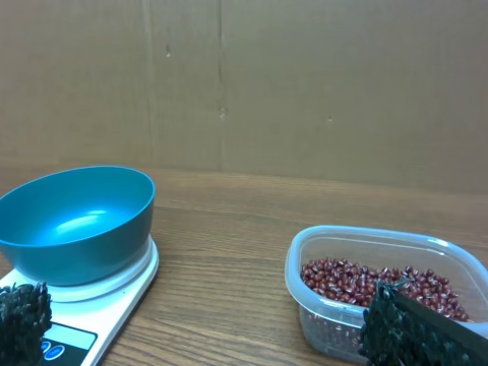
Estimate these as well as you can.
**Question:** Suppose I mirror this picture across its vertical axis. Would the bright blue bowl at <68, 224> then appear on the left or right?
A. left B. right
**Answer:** B

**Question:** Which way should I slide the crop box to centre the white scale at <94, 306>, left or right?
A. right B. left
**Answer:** B

